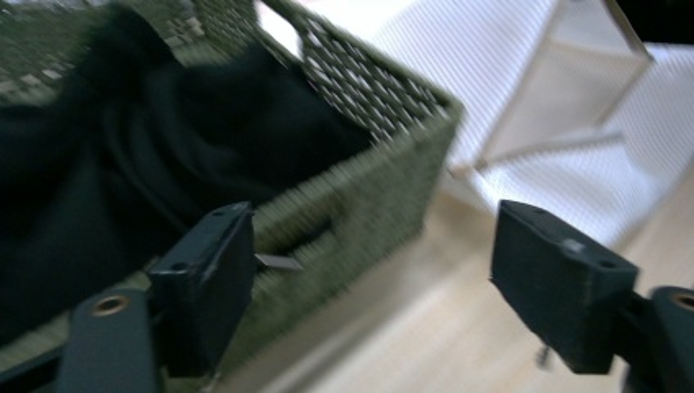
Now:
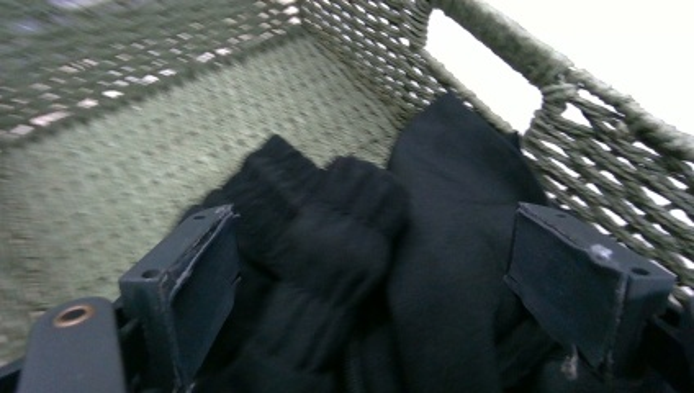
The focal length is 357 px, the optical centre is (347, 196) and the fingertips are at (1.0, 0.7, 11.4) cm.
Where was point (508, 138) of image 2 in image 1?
[297, 67]
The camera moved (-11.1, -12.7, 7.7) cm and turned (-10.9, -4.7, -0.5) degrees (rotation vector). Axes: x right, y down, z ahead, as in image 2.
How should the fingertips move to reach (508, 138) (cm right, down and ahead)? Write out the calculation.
Match in image 1: (297, 67)
Lens distortion: small
With the camera's turn undone = (297, 67) rotated by (10.9, 4.7, 0.5) degrees = (325, -15)
Disparity in x = 325 - 508 = -183 px
Pixels from centre = 325 - 347 = -22 px
Depth = (focal length × move right - pixels from centre × move ahead) / disparity = (357 × (-11.1) - (-22) × 7.7) / (-183) = (-3962.7 - (-169.4)) / (-183) = -3793.3 / (-183) = 20.7 cm
Right of the camera = (x - centre x) × depth / focal length = (508 - 347) × 20.7 / 357 = 9.3 cm
Down from the camera = (y - centre y) × depth / focal length = (138 - 196) × 20.7 / 357 = -3.4 cm
Offset = (right, down, depth) - fingertips = (9.3, -3.4, 20.7) - (1.0, 0.7, 11.4) = (8.3, -4.1, 9.3) cm
Between the fingers? no
